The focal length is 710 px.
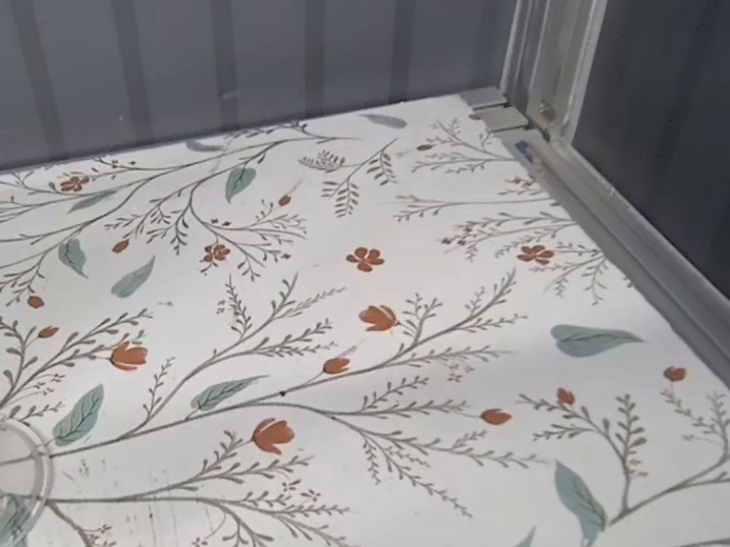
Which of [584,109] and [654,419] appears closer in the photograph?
[654,419]

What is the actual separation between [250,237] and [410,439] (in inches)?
5.51

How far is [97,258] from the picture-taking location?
33.5cm

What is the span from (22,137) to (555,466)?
14.26 inches

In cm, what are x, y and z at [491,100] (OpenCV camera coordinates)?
(7.5, -10.1, 50.6)

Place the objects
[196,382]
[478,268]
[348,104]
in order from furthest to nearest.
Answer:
1. [348,104]
2. [478,268]
3. [196,382]

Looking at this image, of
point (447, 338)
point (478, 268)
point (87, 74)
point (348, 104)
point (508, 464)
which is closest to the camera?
point (508, 464)

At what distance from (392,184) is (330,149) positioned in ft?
0.161

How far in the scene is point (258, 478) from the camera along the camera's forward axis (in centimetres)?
23.9

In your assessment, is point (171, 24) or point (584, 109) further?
point (584, 109)

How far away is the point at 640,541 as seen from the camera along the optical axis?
230mm

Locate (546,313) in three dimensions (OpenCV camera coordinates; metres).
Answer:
(0.071, 0.018, 0.313)

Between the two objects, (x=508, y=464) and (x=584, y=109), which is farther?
(x=584, y=109)

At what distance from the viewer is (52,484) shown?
23.0 cm

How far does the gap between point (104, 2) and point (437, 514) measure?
33.1 centimetres

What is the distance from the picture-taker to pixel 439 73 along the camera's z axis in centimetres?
50.6

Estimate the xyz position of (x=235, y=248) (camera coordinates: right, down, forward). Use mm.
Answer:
(-65, -10, 343)

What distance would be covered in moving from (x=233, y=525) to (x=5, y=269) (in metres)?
0.186

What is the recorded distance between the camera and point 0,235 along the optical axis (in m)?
0.347

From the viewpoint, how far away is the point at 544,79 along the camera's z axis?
502 mm

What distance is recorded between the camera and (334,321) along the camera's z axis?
304 millimetres

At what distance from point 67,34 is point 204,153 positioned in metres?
0.103

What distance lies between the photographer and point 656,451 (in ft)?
0.849
